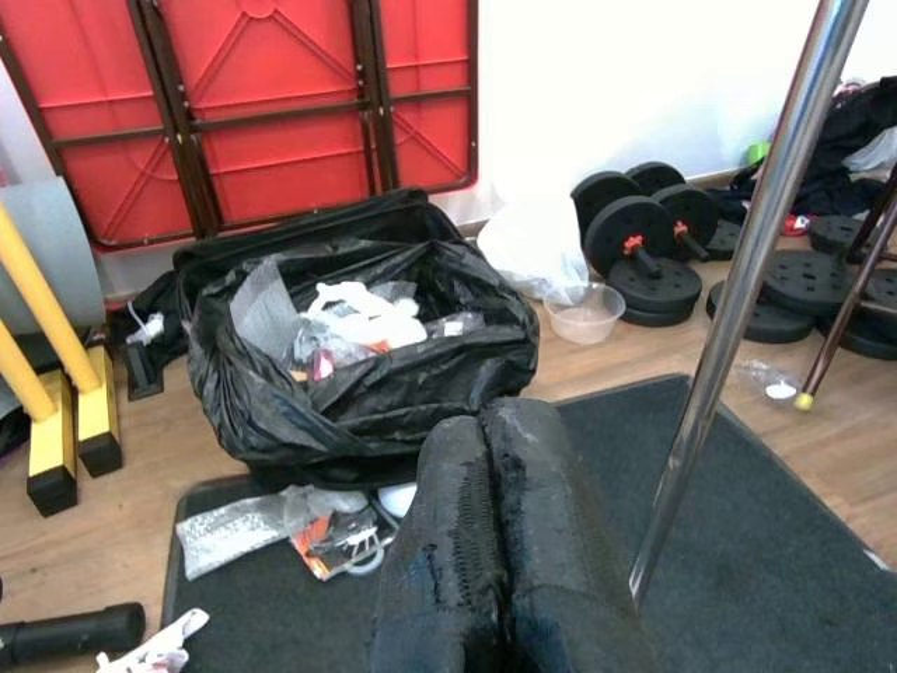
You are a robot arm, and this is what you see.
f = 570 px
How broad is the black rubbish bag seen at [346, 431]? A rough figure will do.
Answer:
About 49 cm
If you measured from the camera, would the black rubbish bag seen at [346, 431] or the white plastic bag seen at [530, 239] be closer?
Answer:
The black rubbish bag
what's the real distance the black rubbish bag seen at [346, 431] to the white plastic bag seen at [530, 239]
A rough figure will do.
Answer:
About 74 cm
